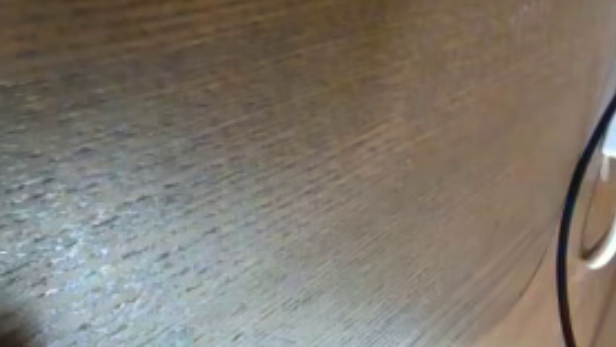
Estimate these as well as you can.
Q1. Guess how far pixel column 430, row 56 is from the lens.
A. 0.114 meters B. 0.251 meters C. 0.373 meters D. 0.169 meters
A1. D

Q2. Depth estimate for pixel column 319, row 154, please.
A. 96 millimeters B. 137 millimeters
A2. B

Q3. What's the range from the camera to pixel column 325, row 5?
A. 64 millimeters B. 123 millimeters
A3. B

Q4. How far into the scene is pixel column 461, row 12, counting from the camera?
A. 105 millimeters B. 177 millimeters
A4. B

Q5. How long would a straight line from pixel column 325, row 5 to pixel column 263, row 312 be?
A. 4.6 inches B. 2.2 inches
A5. B

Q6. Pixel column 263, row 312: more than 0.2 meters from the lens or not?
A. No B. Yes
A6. A

